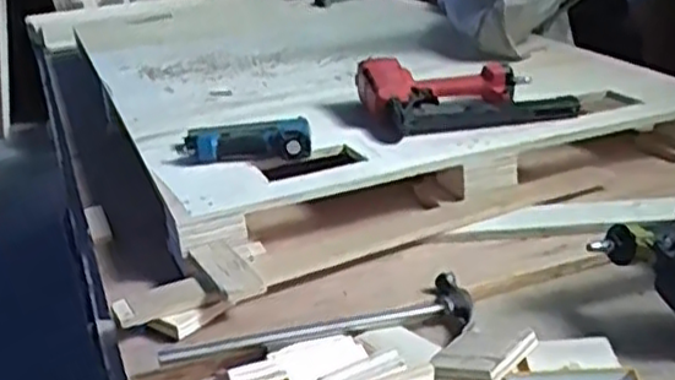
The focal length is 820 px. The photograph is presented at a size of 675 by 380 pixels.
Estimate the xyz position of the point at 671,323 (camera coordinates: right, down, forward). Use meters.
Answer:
(0.369, 0.147, 0.907)

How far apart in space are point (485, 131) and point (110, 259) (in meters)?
0.560

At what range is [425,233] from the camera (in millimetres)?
1075

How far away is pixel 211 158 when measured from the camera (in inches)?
46.40

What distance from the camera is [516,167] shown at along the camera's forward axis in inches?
46.83

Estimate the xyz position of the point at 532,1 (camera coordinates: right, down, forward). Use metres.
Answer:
(0.366, -0.353, 1.537)

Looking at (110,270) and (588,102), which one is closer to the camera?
(110,270)

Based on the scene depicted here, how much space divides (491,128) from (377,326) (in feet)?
1.330

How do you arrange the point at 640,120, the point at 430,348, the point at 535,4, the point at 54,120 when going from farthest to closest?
the point at 54,120 → the point at 535,4 → the point at 640,120 → the point at 430,348

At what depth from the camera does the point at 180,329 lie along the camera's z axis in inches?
36.19

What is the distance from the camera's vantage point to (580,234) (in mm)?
1076

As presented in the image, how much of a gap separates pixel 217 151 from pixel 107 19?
68.2 cm

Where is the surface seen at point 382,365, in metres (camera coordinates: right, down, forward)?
(0.043, 0.166, 0.778)

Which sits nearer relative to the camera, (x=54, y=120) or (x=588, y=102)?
(x=588, y=102)

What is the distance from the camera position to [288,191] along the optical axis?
1.056m

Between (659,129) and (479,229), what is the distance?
42.2 cm

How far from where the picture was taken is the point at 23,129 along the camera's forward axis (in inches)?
102.22

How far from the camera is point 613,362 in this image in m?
0.817

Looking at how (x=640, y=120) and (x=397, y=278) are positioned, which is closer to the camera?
(x=397, y=278)

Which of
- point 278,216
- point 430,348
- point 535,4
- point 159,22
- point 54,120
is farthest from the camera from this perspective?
point 54,120

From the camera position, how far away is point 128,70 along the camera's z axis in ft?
5.556

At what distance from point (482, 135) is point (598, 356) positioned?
43.5 centimetres

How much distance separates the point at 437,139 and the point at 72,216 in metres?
0.593
